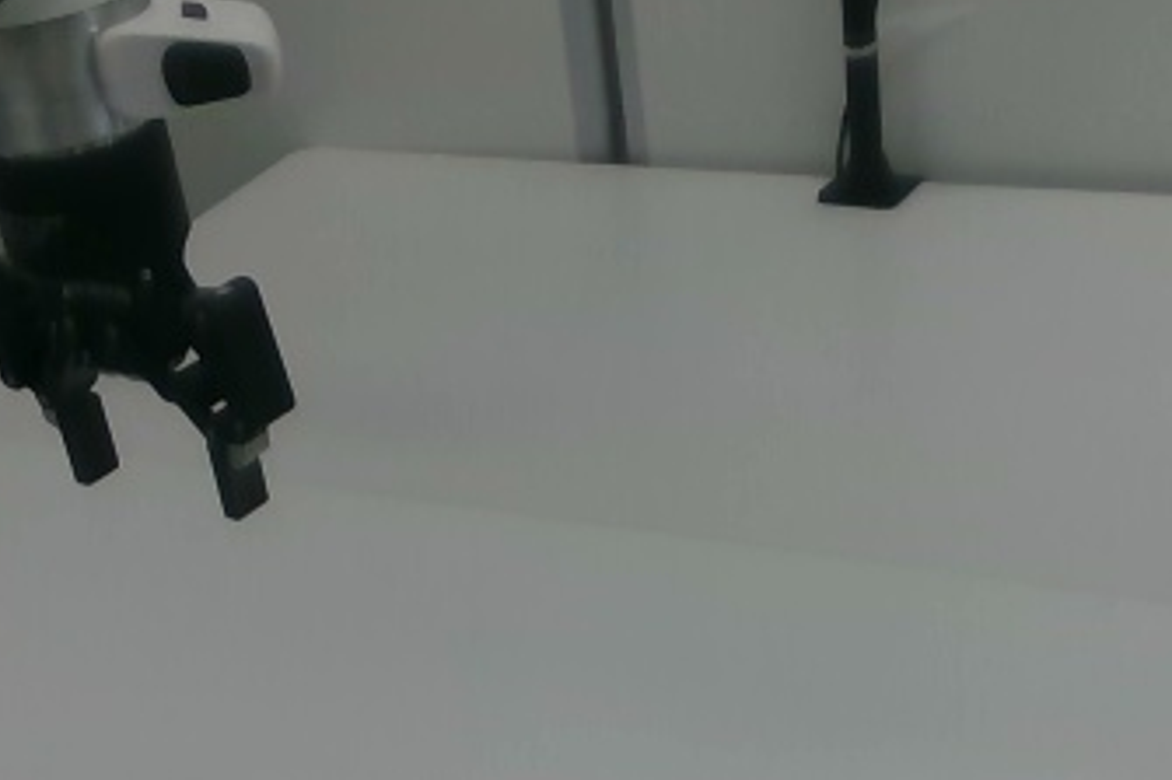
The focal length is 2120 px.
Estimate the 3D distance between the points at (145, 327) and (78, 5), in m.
0.13
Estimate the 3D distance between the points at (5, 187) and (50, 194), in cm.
2.1
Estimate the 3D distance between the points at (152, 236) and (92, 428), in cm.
12.9
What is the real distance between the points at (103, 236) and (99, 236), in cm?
0.1
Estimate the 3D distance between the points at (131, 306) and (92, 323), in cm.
2.8
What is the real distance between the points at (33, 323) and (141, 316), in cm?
8.7
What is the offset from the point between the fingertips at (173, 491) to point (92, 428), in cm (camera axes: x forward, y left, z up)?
1.3, 3.8, 2.9
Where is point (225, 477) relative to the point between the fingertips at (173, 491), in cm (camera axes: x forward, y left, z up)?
-4.5, -3.0, 0.3
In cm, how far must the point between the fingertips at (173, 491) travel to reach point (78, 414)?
5.5
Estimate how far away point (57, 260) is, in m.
0.84
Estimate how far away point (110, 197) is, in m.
0.83
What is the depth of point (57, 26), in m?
0.79
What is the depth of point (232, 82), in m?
0.82
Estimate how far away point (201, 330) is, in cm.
84.5
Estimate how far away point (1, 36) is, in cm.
78.4
